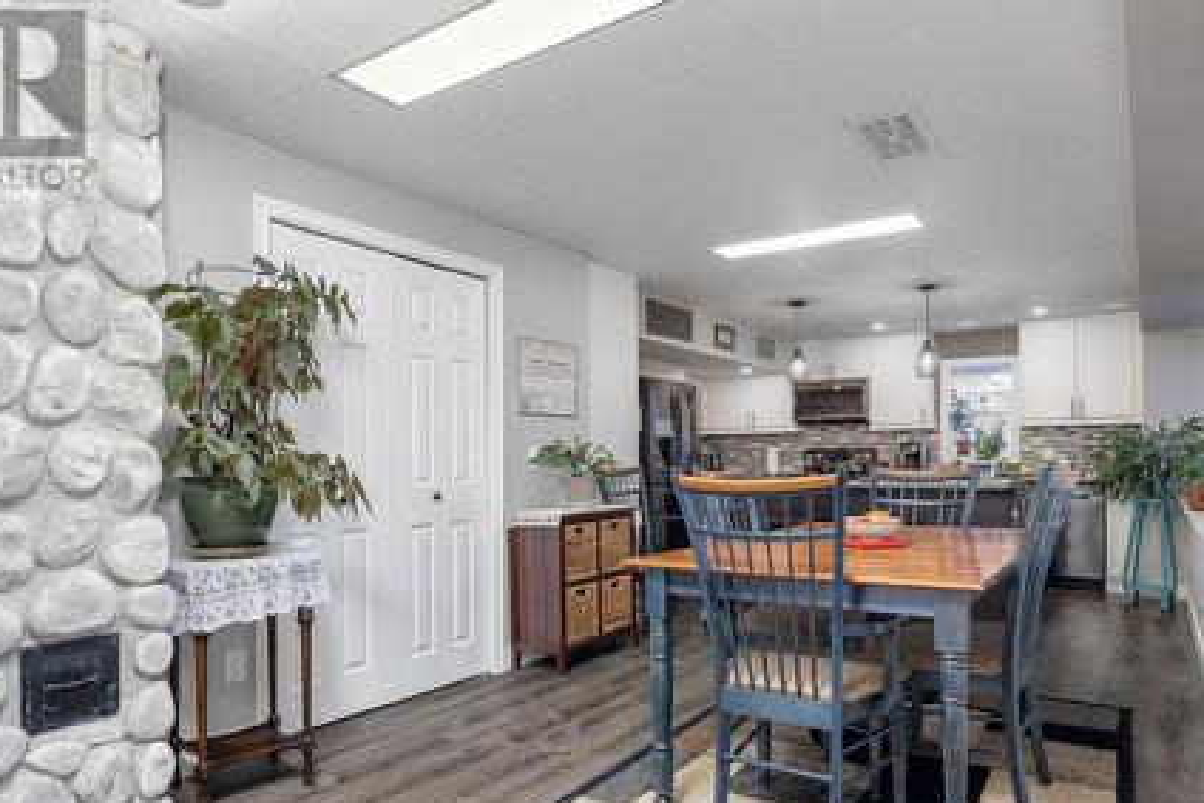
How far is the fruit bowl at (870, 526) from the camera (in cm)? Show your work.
Opposite edges: (845, 526), (902, 526)
Real size ≈ 20.3 cm
Apparent size = 902 - 845 = 57 px
Focal length ≈ 770 px
Depth = focal length * real size / apparent size = 770 * 20.3 / 57 = 274.2 cm
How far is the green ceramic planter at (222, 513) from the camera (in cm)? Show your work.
Opposite edges: (178, 504), (279, 504)
Real size ≈ 33.3 cm
Apparent size = 279 - 178 = 101 px
Depth = focal length * real size / apparent size = 770 * 33.3 / 101 = 253.9 cm
